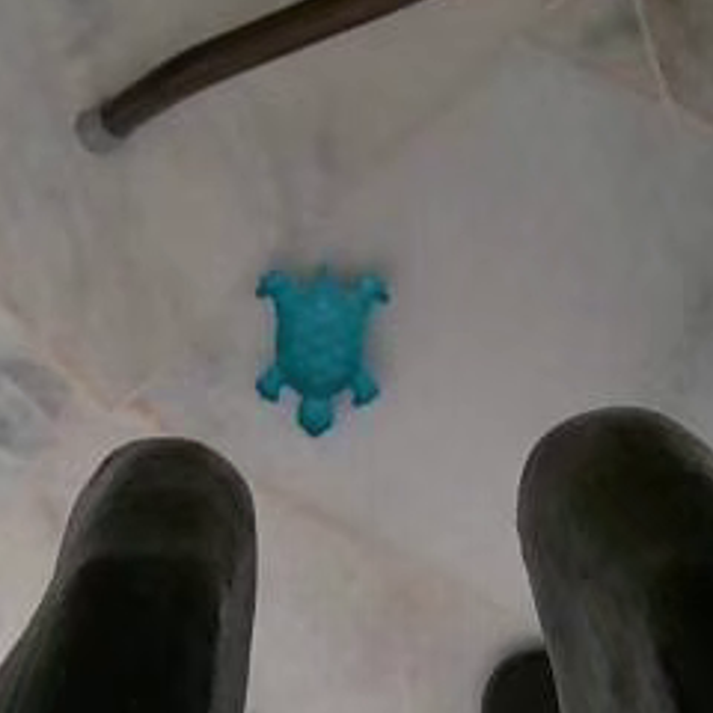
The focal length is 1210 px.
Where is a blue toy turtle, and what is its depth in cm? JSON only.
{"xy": [322, 346], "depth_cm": 66.2}
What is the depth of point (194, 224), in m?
0.68
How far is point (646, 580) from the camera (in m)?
0.08
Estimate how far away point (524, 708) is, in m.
0.64
